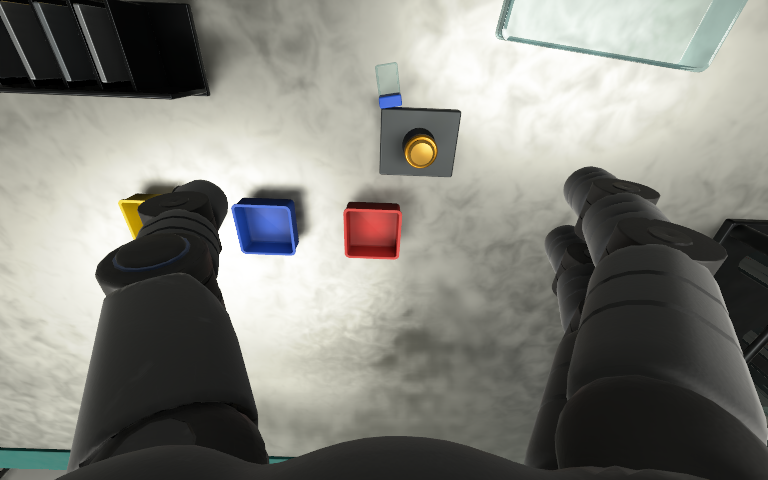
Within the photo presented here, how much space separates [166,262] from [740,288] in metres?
1.099

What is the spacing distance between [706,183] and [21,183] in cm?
138.3

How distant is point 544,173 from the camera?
2.014 ft

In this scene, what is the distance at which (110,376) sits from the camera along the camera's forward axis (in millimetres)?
56

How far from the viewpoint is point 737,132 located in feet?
1.871

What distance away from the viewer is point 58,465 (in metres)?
1.223

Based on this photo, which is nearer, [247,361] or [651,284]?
[651,284]

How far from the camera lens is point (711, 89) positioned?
1.755 ft

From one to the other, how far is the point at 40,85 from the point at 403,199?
603 millimetres

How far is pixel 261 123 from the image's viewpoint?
22.55 inches

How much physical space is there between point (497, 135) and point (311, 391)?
89.6cm

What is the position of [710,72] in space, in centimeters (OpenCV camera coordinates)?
(54.7, -28.0, 52.2)

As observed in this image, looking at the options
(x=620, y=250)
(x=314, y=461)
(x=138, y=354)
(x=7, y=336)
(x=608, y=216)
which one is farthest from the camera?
(x=7, y=336)

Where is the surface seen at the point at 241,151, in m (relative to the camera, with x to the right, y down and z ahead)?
(-0.274, -0.170, 0.599)

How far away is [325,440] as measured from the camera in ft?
3.698

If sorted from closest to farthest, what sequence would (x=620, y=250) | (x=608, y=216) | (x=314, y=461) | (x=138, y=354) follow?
(x=314, y=461) → (x=138, y=354) → (x=620, y=250) → (x=608, y=216)

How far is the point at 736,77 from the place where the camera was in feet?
1.723

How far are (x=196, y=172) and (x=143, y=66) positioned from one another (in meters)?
0.197

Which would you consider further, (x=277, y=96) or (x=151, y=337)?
(x=277, y=96)

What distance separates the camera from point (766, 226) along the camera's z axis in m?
0.642

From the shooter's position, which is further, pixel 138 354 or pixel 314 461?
pixel 138 354

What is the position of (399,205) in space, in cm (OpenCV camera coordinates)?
(3.2, -7.1, 64.6)

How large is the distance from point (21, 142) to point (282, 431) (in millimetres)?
1053
